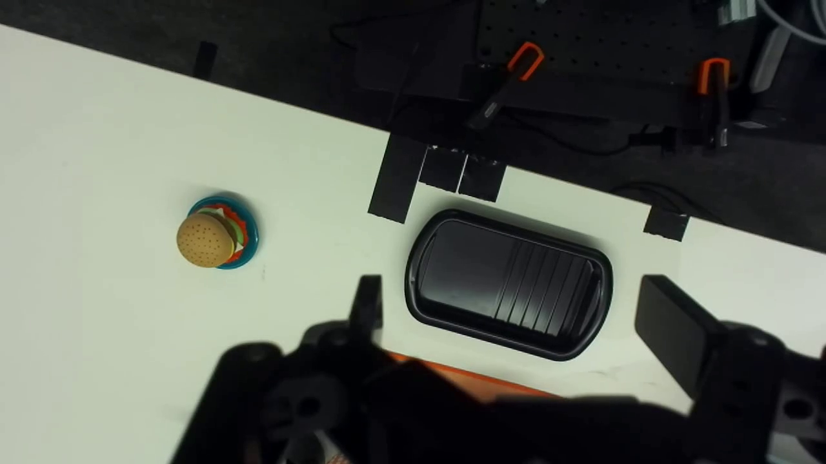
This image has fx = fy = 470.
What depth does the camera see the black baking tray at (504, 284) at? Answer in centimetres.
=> Maybe 61.7 cm.
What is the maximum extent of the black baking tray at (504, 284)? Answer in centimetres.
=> It's about 26.1 cm long.
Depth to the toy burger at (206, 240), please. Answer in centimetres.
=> Estimated at 57.2 cm.
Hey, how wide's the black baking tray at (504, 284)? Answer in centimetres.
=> Probably around 15.1 cm.
